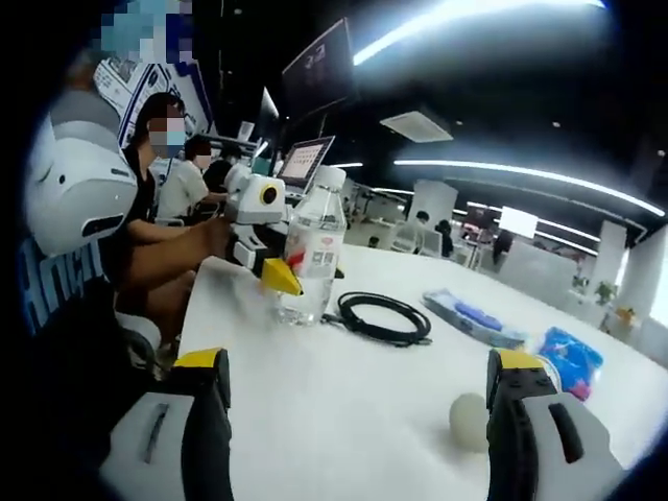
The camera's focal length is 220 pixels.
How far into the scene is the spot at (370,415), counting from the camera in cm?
about 13.7 cm

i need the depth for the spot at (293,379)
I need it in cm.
about 15.8 cm

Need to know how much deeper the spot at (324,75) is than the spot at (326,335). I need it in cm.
about 42.4 cm

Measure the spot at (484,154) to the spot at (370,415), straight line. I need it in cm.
about 454.7 cm

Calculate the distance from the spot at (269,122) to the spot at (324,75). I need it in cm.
about 88.3 cm

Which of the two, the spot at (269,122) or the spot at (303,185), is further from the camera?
the spot at (269,122)

